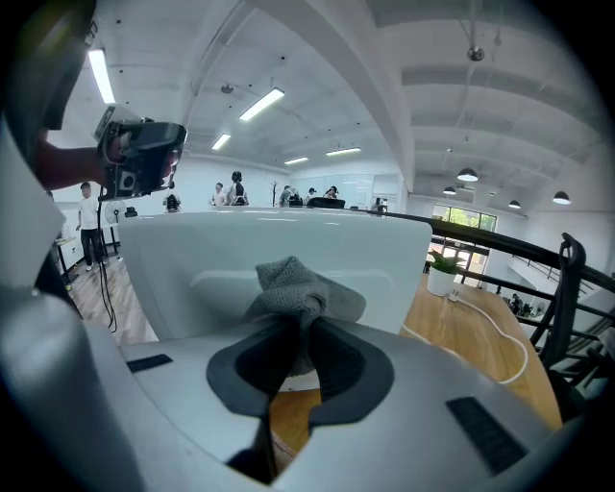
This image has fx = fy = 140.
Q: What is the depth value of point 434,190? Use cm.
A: Maybe 486.7 cm.
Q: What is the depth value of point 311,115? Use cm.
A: Maybe 324.9 cm.
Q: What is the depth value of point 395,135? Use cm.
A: Maybe 158.0 cm.
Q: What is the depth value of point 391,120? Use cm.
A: Maybe 126.1 cm.
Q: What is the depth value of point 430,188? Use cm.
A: Maybe 495.9 cm.
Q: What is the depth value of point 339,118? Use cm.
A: Maybe 328.5 cm.
